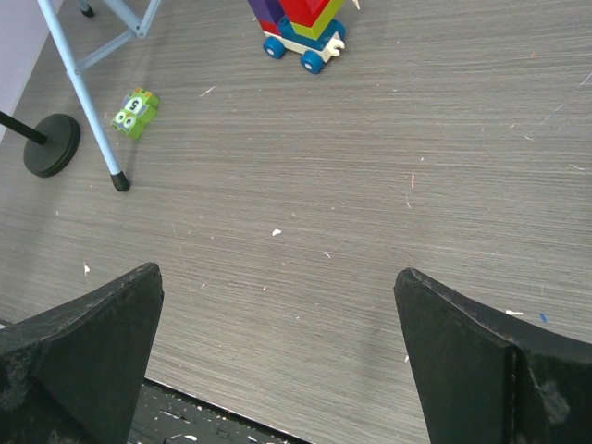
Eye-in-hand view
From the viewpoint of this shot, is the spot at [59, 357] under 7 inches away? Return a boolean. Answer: true
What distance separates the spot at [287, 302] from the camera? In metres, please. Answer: 0.413 metres
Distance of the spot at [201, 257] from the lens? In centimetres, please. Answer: 46.9 centimetres
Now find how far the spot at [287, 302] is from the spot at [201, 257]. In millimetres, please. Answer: 124 millimetres
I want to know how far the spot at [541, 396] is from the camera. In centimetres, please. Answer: 6.6 centimetres
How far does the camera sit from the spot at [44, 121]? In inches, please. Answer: 25.3 inches
